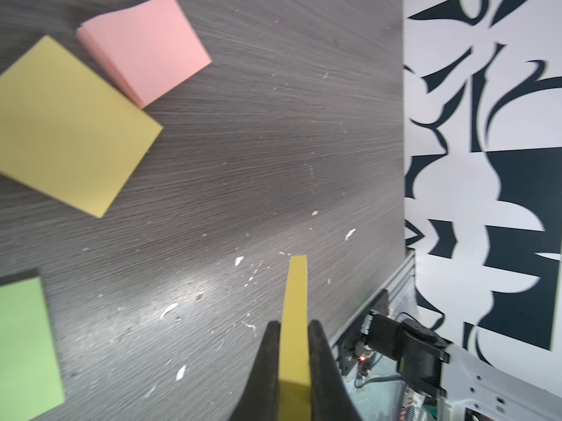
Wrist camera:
Depth to point <214, 58>, please. (in metres) Number only. 0.219
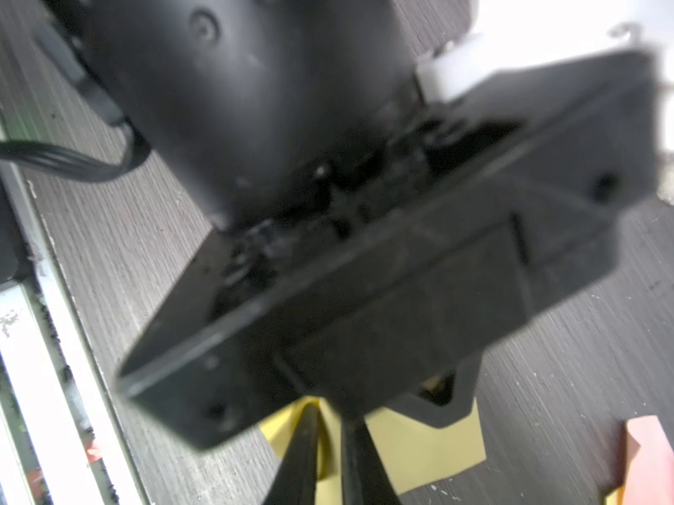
Depth to point <68, 115>, please. (in metres) Number only. 0.211
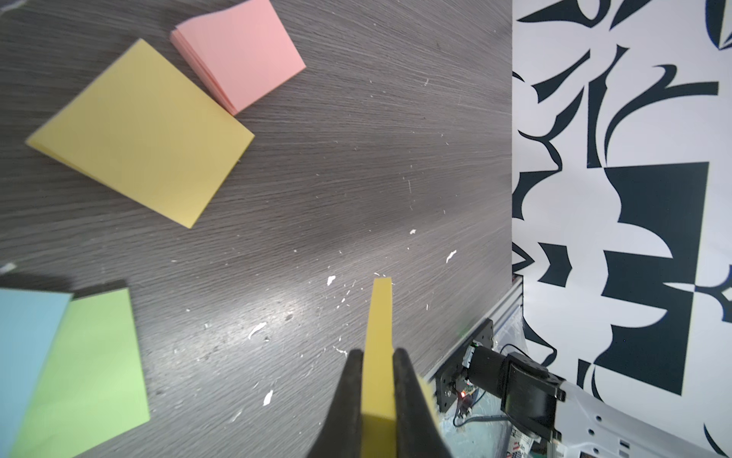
Depth to point <180, 108>, please. (in metres) Number only. 0.157
